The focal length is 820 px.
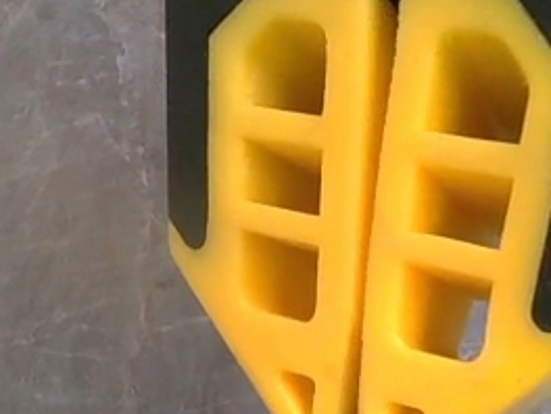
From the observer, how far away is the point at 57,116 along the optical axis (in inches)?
15.21

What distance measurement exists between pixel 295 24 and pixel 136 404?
0.700 ft

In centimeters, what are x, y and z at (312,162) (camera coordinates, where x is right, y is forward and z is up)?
(0.5, 9.9, 0.5)

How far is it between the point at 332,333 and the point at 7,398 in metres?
0.225

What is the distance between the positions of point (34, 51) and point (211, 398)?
0.219m

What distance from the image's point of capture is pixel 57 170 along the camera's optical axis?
0.363 m

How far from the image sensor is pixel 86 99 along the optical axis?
392 mm

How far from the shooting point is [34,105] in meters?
0.394

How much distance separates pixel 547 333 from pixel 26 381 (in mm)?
246

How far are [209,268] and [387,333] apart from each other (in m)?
0.024

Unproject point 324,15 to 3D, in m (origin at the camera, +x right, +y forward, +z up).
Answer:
(0.006, 0.091, 0.020)

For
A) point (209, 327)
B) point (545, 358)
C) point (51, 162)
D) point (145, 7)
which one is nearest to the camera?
point (545, 358)

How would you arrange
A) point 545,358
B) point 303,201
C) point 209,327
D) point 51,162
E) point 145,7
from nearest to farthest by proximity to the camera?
point 545,358, point 303,201, point 209,327, point 51,162, point 145,7

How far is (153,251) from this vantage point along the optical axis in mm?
327

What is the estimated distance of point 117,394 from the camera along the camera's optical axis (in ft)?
0.936

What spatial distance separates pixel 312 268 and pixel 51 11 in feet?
1.210

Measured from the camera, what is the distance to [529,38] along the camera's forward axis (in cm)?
8.0

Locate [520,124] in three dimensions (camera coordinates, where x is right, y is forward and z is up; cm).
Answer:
(2.8, 9.3, 0.9)

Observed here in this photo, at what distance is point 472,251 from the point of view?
0.086 metres

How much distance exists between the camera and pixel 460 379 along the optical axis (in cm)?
8.8

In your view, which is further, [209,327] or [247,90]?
[209,327]

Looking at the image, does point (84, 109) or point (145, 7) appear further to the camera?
point (145, 7)

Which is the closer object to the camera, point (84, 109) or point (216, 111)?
point (216, 111)
